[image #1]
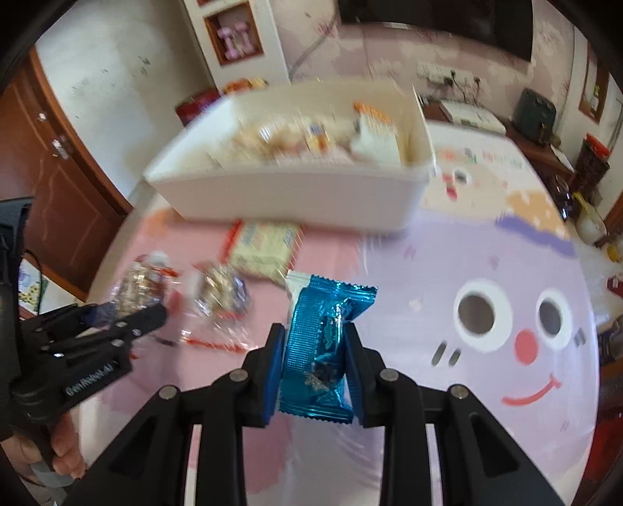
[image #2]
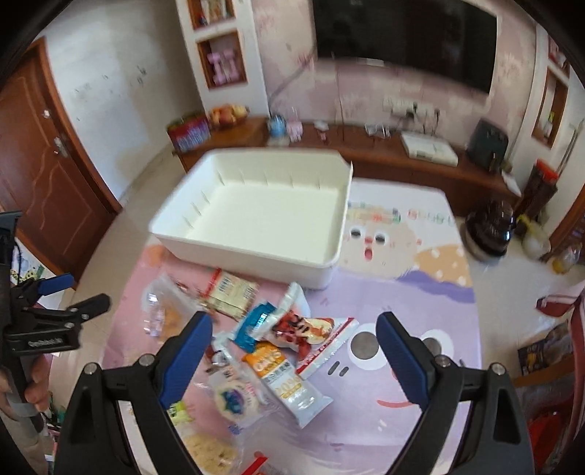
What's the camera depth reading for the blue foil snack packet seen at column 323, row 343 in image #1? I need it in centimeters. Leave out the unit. 10.7
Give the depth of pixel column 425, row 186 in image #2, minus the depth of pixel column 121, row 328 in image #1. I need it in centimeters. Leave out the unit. 97.1
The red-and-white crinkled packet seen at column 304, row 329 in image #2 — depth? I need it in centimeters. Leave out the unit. 23.2
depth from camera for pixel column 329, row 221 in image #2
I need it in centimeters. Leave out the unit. 40.2
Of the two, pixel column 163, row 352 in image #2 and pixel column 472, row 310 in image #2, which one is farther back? pixel column 472, row 310 in image #2
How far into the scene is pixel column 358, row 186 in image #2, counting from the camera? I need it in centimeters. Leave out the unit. 45.4
